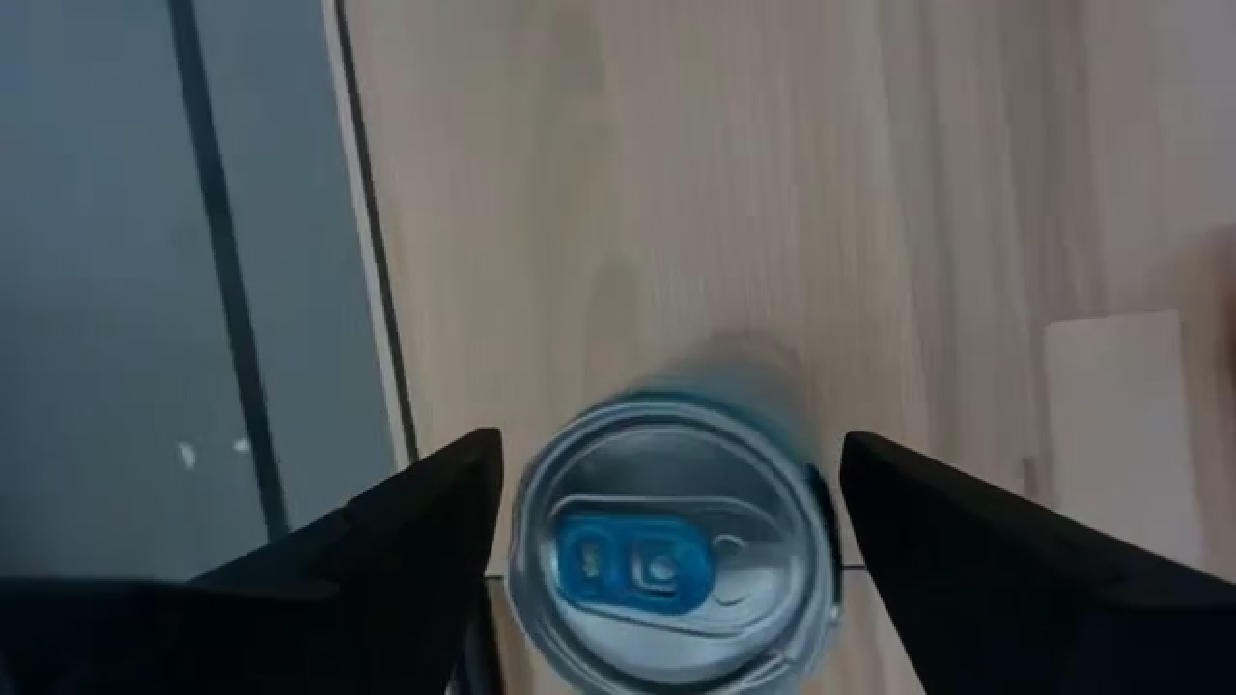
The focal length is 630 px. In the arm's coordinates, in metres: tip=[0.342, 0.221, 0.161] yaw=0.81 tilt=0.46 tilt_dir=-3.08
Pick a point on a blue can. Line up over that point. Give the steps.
Blue can: at (674, 547)
Spot straight below the gripper: (680, 462)
Error right in the picture ≈ 0.005 m
Error up in the picture ≈ -0.006 m
Picture right, in the arm's axes = (cos(yaw), sin(yaw)) = (cos(0.81), sin(0.81)) = (0.689, 0.724)
Picture up, in the arm's axes = (-sin(yaw), cos(yaw)) = (-0.724, 0.689)
Move = error right × picture right + error up × picture up = 0.005 × (0.689, 0.724) + (-0.006) × (-0.724, 0.689) = (0.008, -0.001) m
New position = tip + move = (0.342, 0.221) + (0.008, -0.001) = (0.350, 0.220) m
Distance to move = √(0.008² + (-0.001)²) = 0.008 m
Lined up already (within 0.02 m)? 0.008 < 0.02, so yes
